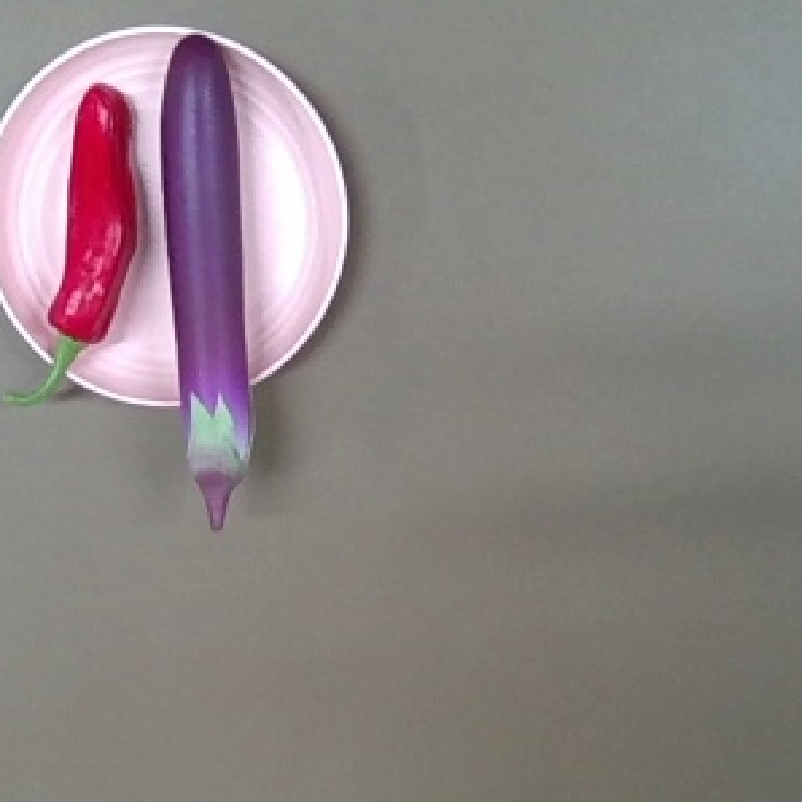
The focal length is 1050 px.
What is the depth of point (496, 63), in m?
0.555
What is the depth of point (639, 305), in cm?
58.0
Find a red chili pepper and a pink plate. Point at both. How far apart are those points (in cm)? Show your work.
Red chili pepper: at (98, 187), depth ≈ 53.6 cm
Pink plate: at (289, 165), depth ≈ 56.3 cm
Difference in the image plane ≈ 10.0 cm
Depth difference = 56.3 - 53.6 = 2.7 cm
Distance = √(difference in the image plane² + depth difference²) = √(10.0² + 2.7²) = 10.4 cm
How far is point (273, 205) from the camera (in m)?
0.570
